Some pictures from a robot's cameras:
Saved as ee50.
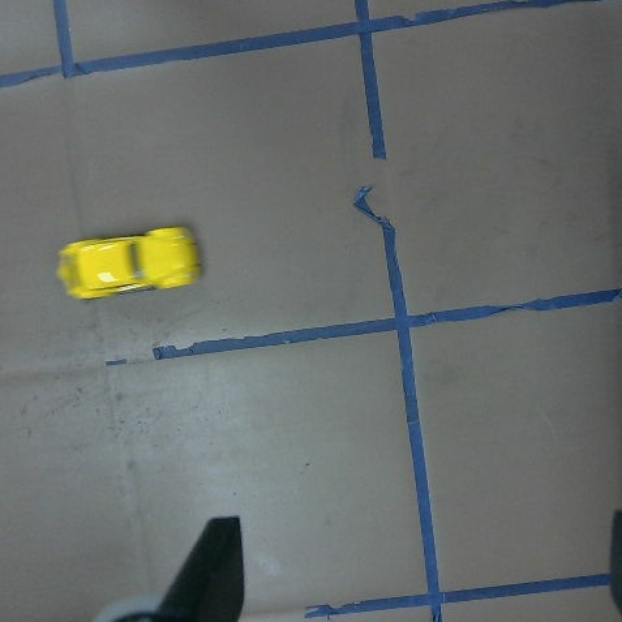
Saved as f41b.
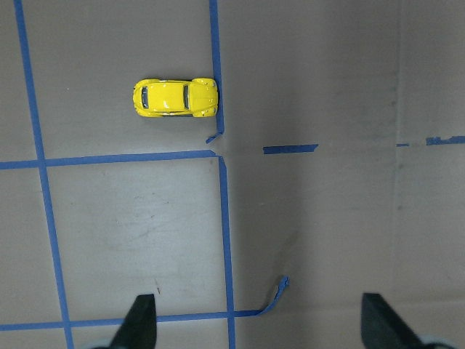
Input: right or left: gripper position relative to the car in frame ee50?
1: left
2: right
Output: 2
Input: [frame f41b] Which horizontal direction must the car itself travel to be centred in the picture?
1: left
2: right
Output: 2
